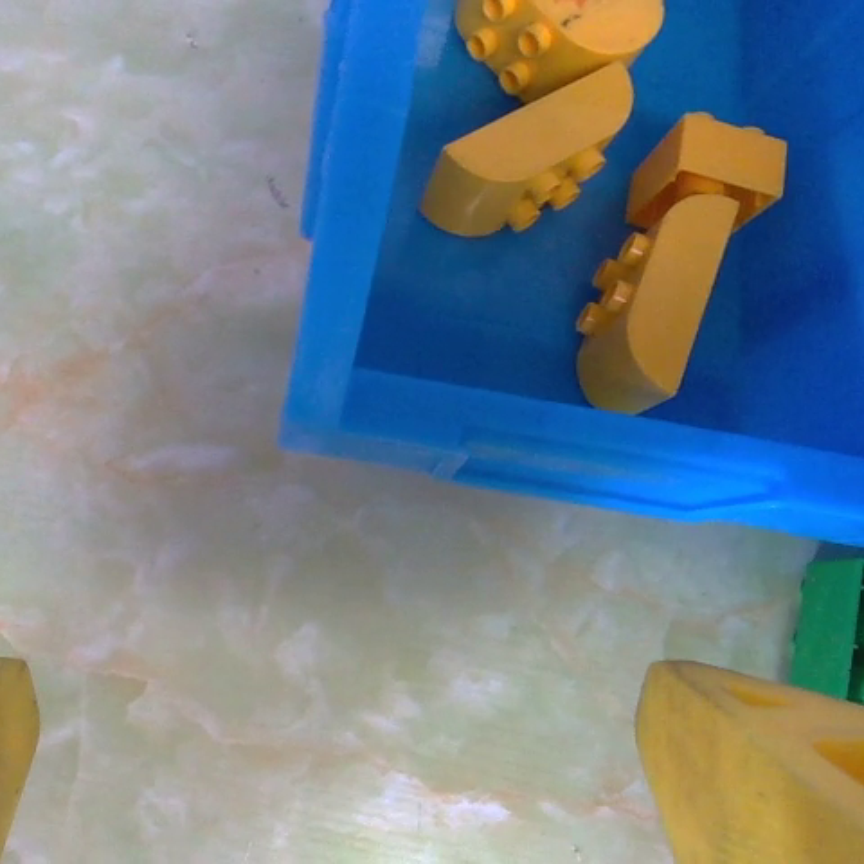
[request] Direction check: does moving the studs-up green brick at 850,634 to the orange-yellow blocky plastic brick at 530,161 mean going left or right in the image?
[reply] left
[request] To place the orange-yellow blocky plastic brick at 530,161 at the studs-up green brick at 850,634, would a person move it down or up in the picture?
[reply] down
